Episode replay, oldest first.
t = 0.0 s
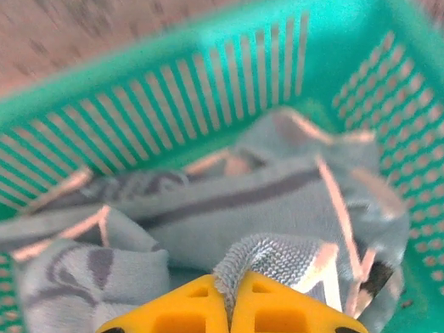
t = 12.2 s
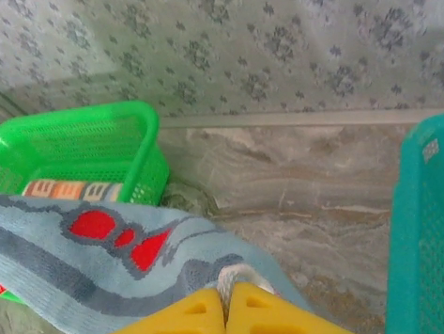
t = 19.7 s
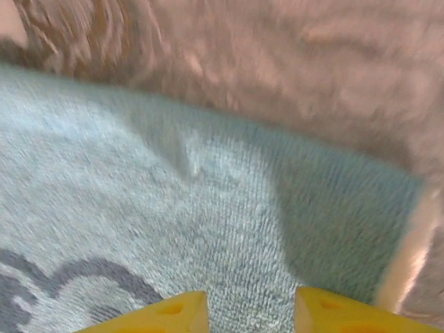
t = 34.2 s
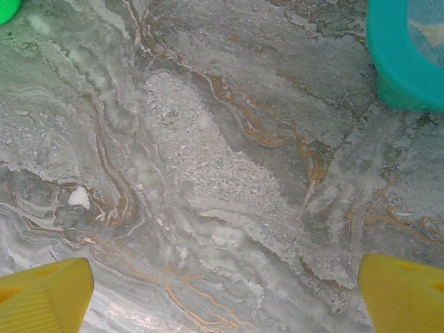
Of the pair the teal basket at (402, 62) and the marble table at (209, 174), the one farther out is the marble table.
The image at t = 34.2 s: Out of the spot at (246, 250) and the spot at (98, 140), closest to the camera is the spot at (246, 250).
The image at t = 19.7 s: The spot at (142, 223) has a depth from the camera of 11.6 centimetres.
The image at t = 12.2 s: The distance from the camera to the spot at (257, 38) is 42.5 centimetres.
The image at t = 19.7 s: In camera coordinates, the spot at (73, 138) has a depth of 11.8 centimetres.
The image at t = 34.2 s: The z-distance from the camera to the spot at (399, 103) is 17.8 centimetres.
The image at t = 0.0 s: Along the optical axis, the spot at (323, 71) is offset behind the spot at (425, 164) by 4.0 centimetres.
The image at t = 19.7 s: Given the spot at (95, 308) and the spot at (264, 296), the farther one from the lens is the spot at (95, 308).
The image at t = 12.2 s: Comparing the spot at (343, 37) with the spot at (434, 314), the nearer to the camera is the spot at (434, 314).
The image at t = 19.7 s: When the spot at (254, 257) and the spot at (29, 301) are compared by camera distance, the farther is the spot at (29, 301).
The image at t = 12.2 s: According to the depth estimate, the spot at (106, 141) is 54.3 centimetres from the camera.
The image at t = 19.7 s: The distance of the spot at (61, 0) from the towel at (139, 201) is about 7.3 centimetres.
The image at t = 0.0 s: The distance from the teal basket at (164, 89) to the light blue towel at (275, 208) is 10.7 centimetres.
